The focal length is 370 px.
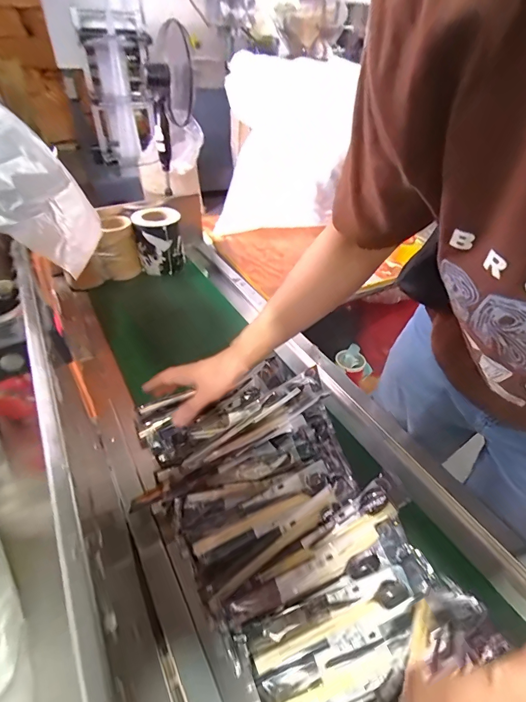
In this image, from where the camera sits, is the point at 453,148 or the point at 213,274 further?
the point at 213,274

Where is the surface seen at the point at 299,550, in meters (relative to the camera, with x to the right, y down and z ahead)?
(0.045, 0.247, 0.455)

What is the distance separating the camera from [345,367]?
133.8 cm

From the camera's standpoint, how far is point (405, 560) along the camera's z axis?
17.76 inches

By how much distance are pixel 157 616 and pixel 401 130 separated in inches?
22.00

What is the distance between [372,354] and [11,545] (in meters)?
1.176

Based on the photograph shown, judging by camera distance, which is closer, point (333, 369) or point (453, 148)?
point (453, 148)

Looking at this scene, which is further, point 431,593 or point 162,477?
point 162,477

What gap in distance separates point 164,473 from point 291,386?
0.754 ft

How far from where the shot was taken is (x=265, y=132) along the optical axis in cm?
127.4

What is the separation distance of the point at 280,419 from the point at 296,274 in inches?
8.55

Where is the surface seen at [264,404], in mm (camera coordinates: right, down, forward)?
(2, 83, 567)

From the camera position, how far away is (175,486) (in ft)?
1.563

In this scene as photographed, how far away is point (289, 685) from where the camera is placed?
0.379 metres

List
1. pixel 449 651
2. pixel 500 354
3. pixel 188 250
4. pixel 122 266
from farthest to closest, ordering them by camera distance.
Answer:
pixel 188 250, pixel 122 266, pixel 449 651, pixel 500 354

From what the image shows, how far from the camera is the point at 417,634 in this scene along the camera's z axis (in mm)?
395

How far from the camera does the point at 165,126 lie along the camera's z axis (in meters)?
2.051

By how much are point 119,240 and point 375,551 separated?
2.810 ft

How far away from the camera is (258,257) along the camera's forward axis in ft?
3.572

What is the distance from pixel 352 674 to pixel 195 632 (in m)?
0.186

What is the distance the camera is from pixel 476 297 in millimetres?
273

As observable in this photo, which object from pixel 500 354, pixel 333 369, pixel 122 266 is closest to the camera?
pixel 500 354

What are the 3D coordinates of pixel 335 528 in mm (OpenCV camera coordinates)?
(92, 226, 469)
